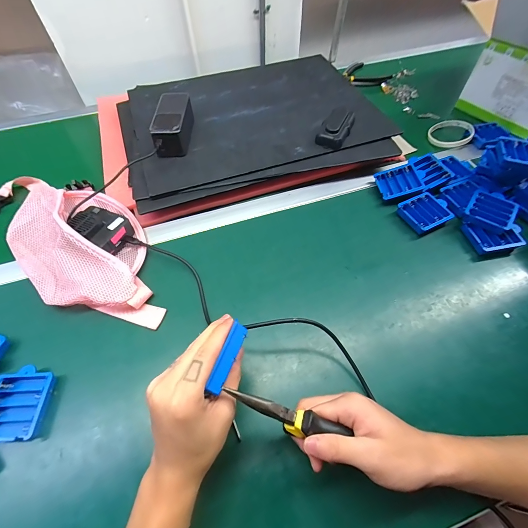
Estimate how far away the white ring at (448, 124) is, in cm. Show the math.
Endpoints: (427, 134), (474, 134)
Actual span ≈ 10.1 cm
Apparent span = 474 − 427 = 47 px
Focal length ≈ 290 px
Distance from the camera = focal length × actual span / apparent span = 290 × 10.1 / 47 = 62.3 cm
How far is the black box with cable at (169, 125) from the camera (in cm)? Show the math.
Endpoints: (171, 92), (171, 157)
Actual span ≈ 12.3 cm
Apparent span = 157 − 92 = 65 px
Distance from the camera = focal length × actual span / apparent span = 290 × 12.3 / 65 = 54.9 cm
